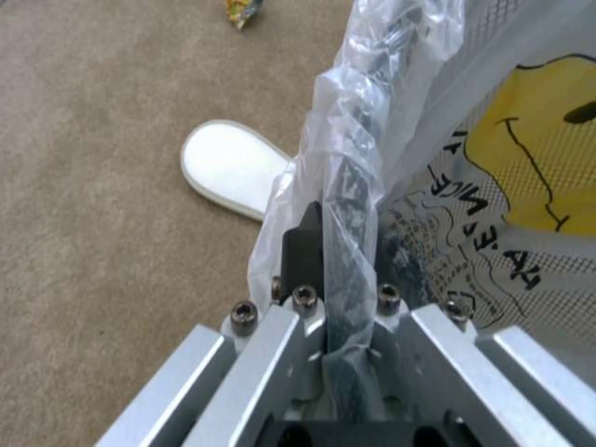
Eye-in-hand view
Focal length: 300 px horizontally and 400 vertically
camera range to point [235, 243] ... 0.439 m
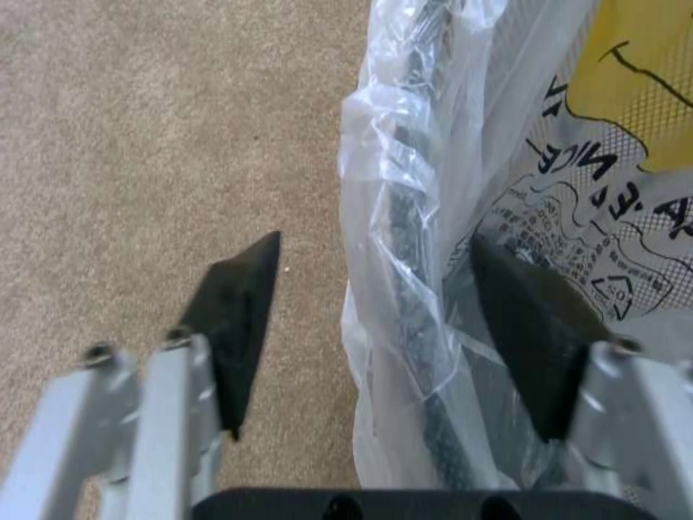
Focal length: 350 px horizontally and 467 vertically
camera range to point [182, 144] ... 0.360 m
